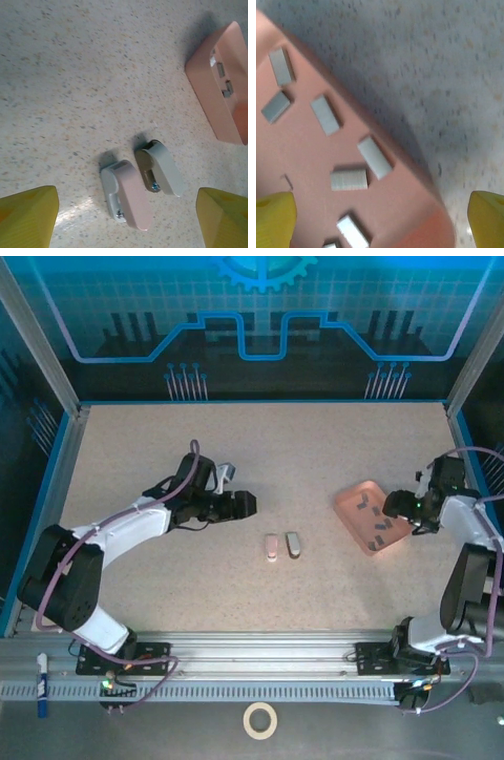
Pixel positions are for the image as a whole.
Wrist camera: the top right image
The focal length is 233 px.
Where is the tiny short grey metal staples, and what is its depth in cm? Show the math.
Pixel: (348, 179)
Edge pixels: (348, 169), (349, 190)
Apparent size = √((349 - 348)² + (190 - 169)²) = 21 px
True size ≈ 1.5 cm
Distance from the camera = focal length · true size / apparent size = 233 · 1.5 / 21 = 16.6 cm
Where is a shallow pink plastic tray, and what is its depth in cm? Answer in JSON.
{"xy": [258, 150], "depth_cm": 18.3}
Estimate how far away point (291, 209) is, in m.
0.090
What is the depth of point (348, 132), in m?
0.162
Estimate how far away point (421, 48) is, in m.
0.148
